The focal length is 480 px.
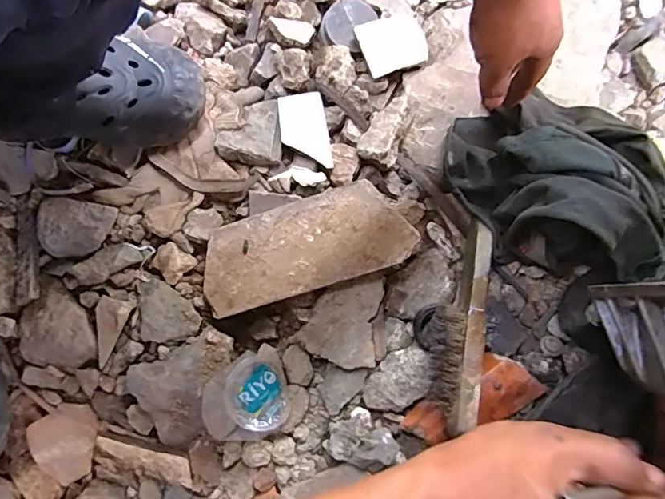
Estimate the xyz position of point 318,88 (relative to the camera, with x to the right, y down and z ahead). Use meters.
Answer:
(-0.017, -0.188, 0.555)

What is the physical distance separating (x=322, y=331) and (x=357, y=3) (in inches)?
15.55

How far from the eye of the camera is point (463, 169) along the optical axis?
54.2 cm

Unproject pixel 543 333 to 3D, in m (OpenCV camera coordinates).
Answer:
(0.229, 0.091, 0.533)

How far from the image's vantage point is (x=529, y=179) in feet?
1.60

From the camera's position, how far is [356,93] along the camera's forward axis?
1.833ft

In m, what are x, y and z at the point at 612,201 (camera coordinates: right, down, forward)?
(0.244, -0.042, 0.431)

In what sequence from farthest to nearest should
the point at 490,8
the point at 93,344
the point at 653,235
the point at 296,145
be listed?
1. the point at 296,145
2. the point at 93,344
3. the point at 653,235
4. the point at 490,8

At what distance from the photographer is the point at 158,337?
1.605 feet

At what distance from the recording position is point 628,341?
323 mm

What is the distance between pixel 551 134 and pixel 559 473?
1.140ft

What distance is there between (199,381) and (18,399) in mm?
189

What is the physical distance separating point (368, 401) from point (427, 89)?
14.07 inches

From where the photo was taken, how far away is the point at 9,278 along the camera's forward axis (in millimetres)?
488

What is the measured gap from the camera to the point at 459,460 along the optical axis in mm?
235

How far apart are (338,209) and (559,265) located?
24.0cm

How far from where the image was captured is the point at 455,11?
59.7 centimetres

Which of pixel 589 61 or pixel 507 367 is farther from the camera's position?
pixel 589 61

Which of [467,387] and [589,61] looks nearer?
[467,387]

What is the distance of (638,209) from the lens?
0.43 meters

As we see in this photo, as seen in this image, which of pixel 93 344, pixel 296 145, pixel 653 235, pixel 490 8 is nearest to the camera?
pixel 490 8

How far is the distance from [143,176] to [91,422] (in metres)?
0.27

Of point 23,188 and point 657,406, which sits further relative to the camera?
point 23,188
